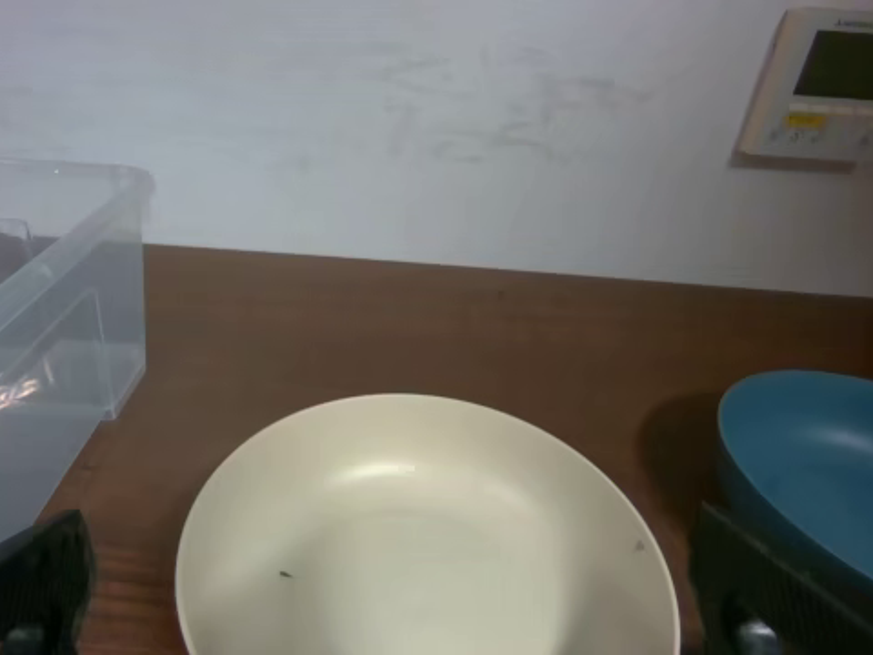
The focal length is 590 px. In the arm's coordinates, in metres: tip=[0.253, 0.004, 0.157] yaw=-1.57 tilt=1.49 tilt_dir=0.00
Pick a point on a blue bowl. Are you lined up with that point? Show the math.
Blue bowl: at (841, 444)
Where the gripper would land if lowered vertically: below the picture
Error right in the picture ≈ 0.319 m
Error up in the picture ≈ 0.240 m
Picture right, in the arm's axes = (cos(yaw), sin(yaw)) = (cos(-1.57), sin(-1.57)) = (0.001, -1.000)
Picture up, in the arm's axes = (-sin(yaw), cos(yaw)) = (1.000, 0.001)
Move = error right * picture right + error up * picture up = 0.319 * (0.001, -1.000) + 0.240 * (1.000, 0.001) = (0.240, -0.319) m
New position = tip + move = (0.253, 0.004) + (0.240, -0.319) = (0.493, -0.315) m
Distance to move = sqrt(0.240^2 + (-0.319)^2) = 0.399 m
Lined up (within 0.02 m)? 0.399 >= 0.02, so no
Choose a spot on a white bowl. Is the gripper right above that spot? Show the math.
White bowl: at (408, 530)
Where the gripper would land if lowered vertically: below the picture
Error right in the picture ≈ 0.026 m
Error up in the picture ≈ 0.152 m
Picture right, in the arm's axes = (cos(yaw), sin(yaw)) = (cos(-1.57), sin(-1.57)) = (0.001, -1.000)
Picture up, in the arm's axes = (-sin(yaw), cos(yaw)) = (1.000, 0.001)
Move = error right * picture right + error up * picture up = 0.026 * (0.001, -1.000) + 0.152 * (1.000, 0.001) = (0.152, -0.026) m
New position = tip + move = (0.253, 0.004) + (0.152, -0.026) = (0.405, -0.022) m
Distance to move = sqrt(0.152^2 + (-0.026)^2) = 0.154 m
Lined up (within 0.02 m)? 0.154 >= 0.02, so no
